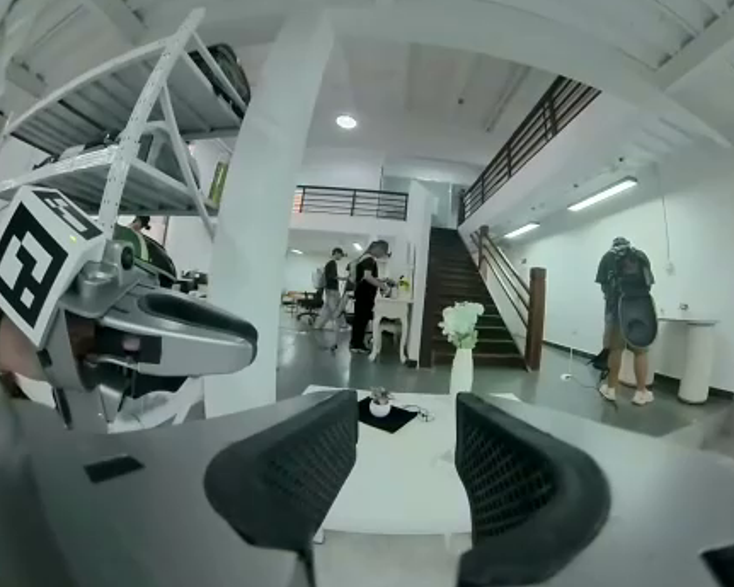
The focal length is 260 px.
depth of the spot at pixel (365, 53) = 3.5 metres
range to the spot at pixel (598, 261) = 2.8 metres
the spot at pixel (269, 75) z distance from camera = 1.0 metres
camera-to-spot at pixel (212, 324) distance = 0.2 metres
